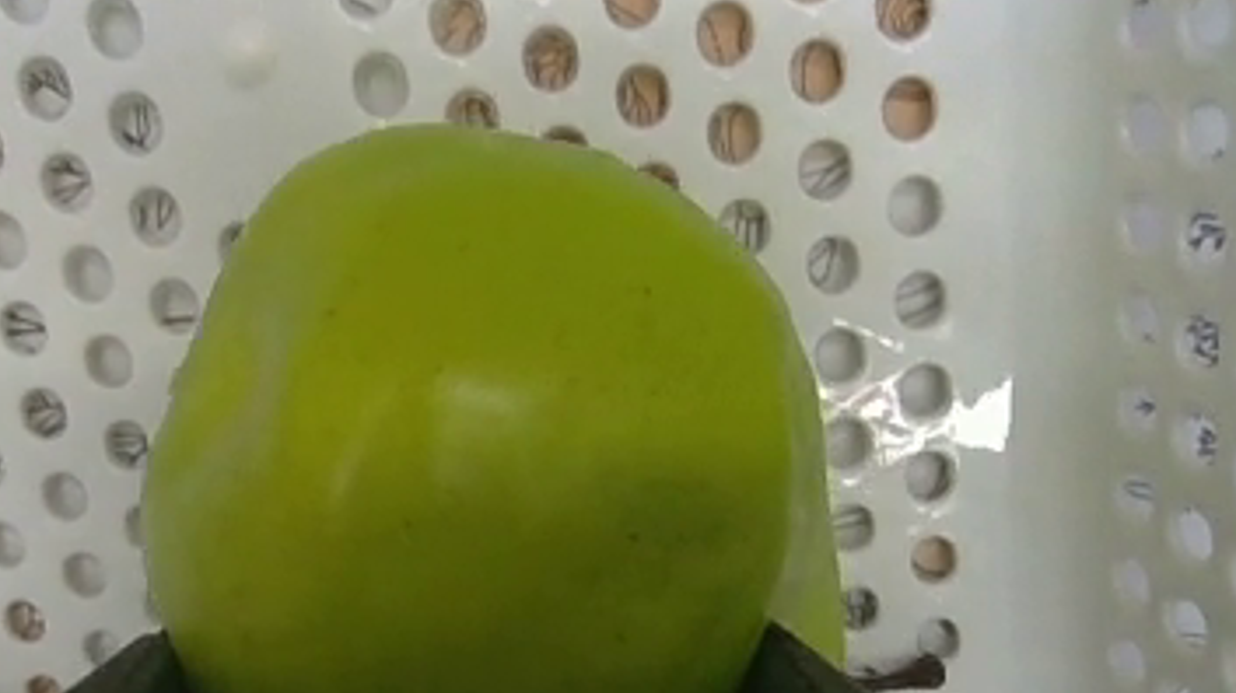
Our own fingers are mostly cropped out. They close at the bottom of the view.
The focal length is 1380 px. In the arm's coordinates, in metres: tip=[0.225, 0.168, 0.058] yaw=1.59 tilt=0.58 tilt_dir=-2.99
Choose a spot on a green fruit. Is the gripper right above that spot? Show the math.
Green fruit: pixel (488, 495)
Spot straight below the gripper: (471, 671)
Error right in the image: about 0.003 m
Error up in the image: about 0.026 m
Image right, in the arm's axes = (cos(yaw), sin(yaw)) = (cos(1.59), sin(1.59)) = (-0.019, 1.000)
Image up, in the arm's axes = (-sin(yaw), cos(yaw)) = (-1.000, -0.019)
Move = error right * image right + error up * image up = 0.003 * (-0.019, 1.000) + 0.026 * (-1.000, -0.019) = (-0.026, 0.003) m
New position = tip + move = (0.225, 0.168) + (-0.026, 0.003) = (0.199, 0.171) m
Length of the move = sqrt((-0.026)^2 + 0.003^2) = 0.026 m
Lined up (within 0.02 m)? 0.026 >= 0.02, so no
